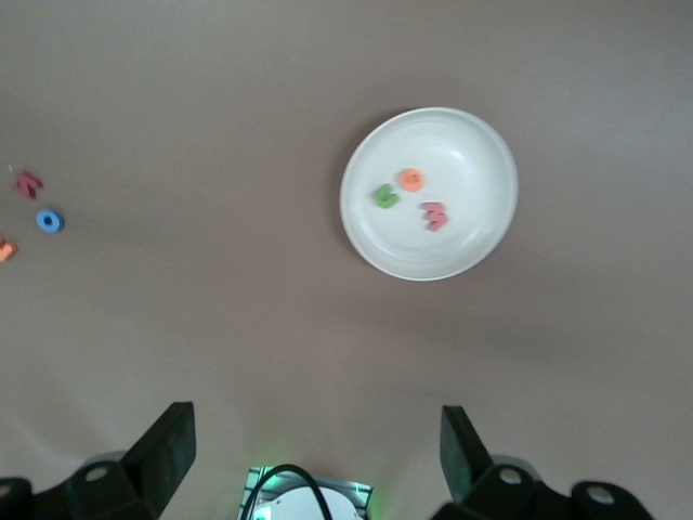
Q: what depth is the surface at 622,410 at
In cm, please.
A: About 60.7 cm.
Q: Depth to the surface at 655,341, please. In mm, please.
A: About 570 mm.
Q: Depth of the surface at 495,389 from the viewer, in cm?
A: About 59.0 cm.
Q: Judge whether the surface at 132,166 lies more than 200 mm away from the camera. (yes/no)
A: Yes.
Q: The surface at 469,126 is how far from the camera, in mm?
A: About 452 mm.
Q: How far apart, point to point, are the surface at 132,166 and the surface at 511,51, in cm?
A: About 43.6 cm.
